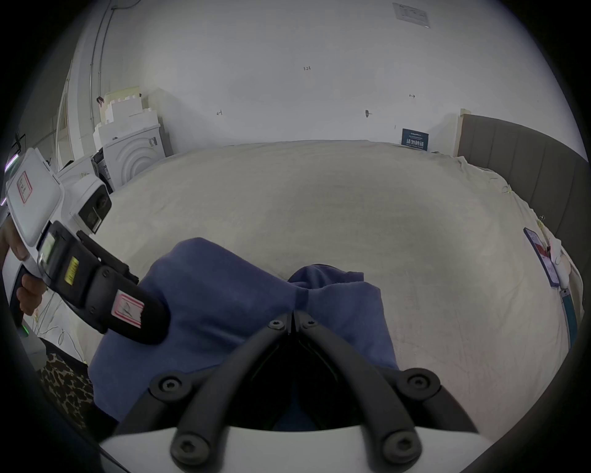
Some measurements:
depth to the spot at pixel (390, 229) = 20.9 cm.
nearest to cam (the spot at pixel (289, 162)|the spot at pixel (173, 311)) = The spot at pixel (173, 311).
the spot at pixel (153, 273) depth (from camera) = 12.9 cm.
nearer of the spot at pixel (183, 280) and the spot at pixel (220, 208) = The spot at pixel (183, 280).
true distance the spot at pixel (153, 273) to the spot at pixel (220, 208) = 17.4 cm.
